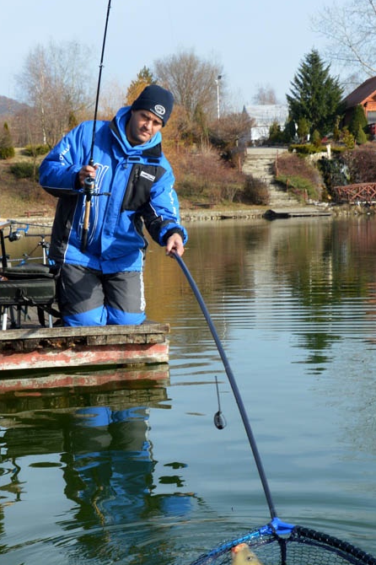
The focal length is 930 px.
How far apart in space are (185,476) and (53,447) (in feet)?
3.96

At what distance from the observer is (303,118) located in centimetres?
6213

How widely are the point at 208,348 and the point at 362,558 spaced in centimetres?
661

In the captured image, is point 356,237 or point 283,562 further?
point 356,237

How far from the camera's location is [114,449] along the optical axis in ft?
20.4

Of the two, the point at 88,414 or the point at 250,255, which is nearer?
the point at 88,414

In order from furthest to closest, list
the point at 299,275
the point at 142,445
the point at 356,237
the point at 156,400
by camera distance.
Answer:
the point at 356,237 → the point at 299,275 → the point at 156,400 → the point at 142,445

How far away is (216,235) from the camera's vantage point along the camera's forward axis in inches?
1308

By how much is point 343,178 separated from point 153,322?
1843 inches

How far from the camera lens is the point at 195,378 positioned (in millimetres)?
8612

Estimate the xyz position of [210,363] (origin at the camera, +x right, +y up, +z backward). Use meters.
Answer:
(0.22, -0.81, -9.36)

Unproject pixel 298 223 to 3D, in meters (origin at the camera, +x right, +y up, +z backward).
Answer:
(4.71, 2.51, -40.11)

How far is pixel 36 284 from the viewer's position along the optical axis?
8015 millimetres

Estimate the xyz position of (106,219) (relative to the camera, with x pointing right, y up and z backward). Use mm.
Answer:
(-604, 466, -6875)

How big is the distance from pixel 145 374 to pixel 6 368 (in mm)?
1263

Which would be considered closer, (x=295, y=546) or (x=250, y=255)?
(x=295, y=546)

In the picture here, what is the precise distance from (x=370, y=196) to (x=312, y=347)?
4047 centimetres

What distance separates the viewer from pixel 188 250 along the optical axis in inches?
1018

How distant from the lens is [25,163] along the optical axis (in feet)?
191

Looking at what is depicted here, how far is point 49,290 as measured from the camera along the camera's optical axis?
8.03m

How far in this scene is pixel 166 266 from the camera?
22138 millimetres

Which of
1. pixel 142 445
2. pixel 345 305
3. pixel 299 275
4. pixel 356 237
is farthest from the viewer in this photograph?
pixel 356 237

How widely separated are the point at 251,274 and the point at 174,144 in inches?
1581
